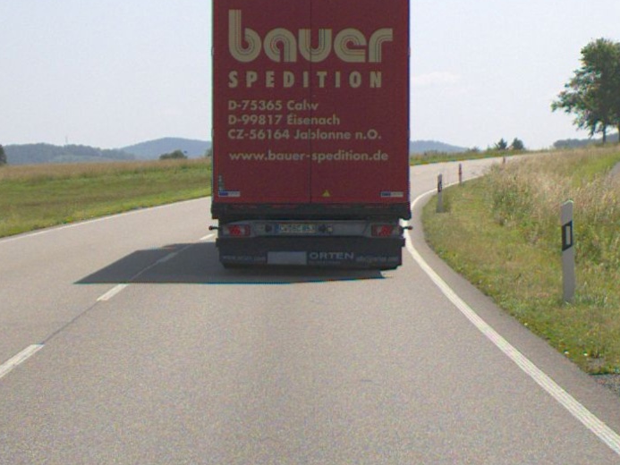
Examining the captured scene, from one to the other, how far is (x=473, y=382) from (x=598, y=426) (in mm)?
3432

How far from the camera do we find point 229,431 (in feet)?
56.4

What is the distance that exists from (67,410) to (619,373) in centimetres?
520

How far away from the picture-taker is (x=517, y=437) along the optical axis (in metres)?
17.0

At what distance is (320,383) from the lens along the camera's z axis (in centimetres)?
2062

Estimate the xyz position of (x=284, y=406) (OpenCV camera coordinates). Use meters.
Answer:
(-0.16, 1.07, 18.98)

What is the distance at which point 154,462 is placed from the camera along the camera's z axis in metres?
15.4

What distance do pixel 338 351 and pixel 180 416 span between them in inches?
244

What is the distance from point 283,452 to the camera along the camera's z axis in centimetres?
1594

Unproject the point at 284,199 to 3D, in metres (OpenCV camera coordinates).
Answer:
(-0.31, -0.41, 38.54)

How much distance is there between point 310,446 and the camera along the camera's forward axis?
16.3m

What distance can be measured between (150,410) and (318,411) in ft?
3.33

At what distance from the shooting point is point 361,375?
2160 cm

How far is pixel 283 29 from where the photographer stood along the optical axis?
38.4m

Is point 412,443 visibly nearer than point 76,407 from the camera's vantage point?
Yes

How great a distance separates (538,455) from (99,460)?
2305 millimetres

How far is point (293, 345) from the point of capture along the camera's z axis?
24.9 metres

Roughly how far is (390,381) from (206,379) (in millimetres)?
1279

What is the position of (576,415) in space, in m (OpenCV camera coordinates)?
(1.59, 1.09, 18.37)
